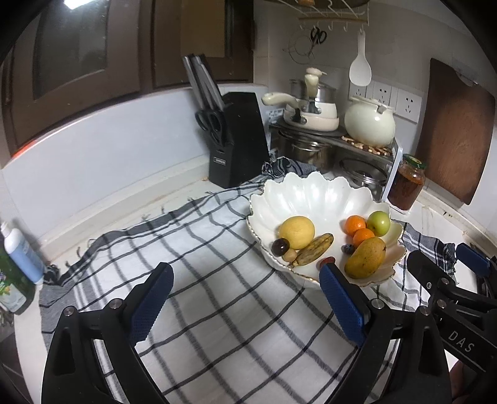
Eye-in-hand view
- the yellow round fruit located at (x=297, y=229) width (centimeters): 5.3
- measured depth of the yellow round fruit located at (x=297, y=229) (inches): 11.2
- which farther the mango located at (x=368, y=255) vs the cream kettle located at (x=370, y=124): cream kettle
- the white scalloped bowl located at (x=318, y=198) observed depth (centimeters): 39.9
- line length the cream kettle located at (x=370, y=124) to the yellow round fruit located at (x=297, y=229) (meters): 0.364
